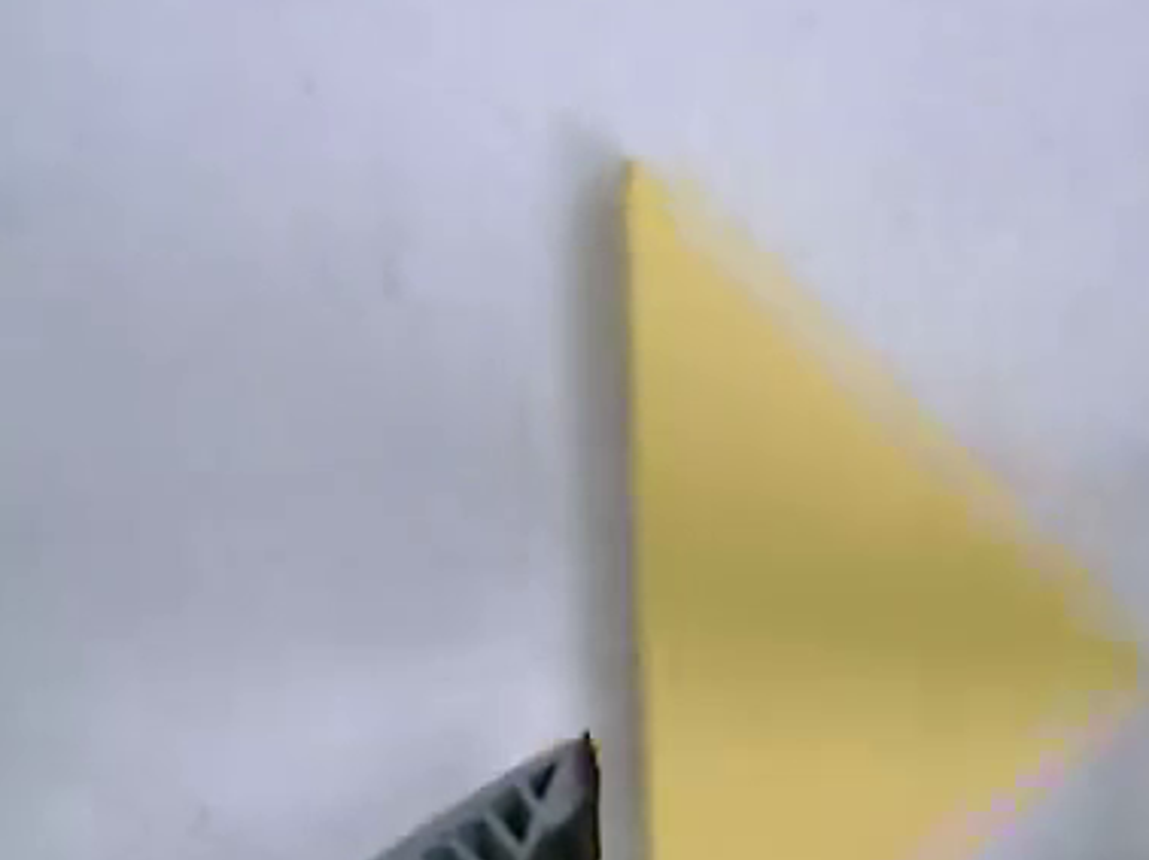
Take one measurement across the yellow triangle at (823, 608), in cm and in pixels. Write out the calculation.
True size ≈ 4.5 cm
Edges: (633, 619), (1107, 592)
Apparent size = √((1107 - 633)² + (619 - 592)²) = 475 px
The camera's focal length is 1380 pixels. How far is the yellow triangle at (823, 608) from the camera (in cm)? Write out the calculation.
Distance from the camera = focal length × true size / apparent size = 1380 × 4.5 / 475 = 13.1 cm
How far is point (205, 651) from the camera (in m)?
0.14
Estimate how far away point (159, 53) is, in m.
0.11
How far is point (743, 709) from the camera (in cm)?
13.5
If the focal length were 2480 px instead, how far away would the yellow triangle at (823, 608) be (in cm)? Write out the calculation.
Distance from the camera = focal length × true size / apparent size = 2480 × 4.5 / 475 = 23.5 cm
